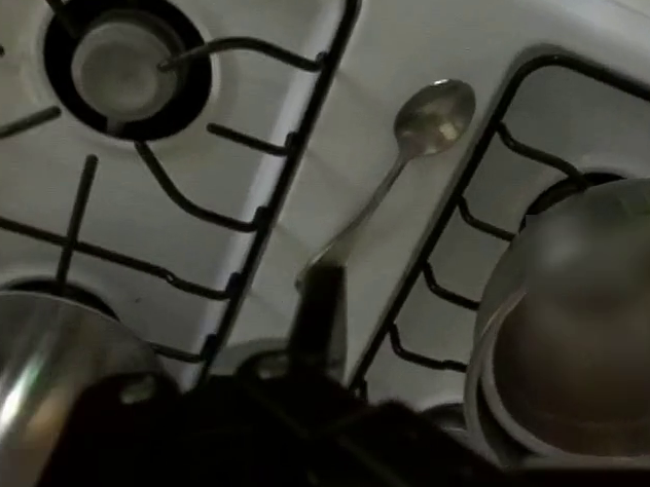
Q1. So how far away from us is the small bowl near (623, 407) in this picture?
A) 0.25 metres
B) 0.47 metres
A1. B)

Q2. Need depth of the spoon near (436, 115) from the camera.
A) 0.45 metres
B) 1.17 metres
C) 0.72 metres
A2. A)

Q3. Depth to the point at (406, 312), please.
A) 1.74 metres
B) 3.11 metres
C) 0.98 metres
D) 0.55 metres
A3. D)

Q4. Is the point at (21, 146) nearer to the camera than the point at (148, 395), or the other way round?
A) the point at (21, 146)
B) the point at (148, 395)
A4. B)

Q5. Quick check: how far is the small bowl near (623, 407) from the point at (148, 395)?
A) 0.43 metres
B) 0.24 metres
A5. A)

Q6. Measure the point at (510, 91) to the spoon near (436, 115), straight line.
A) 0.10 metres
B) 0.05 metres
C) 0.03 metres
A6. B)

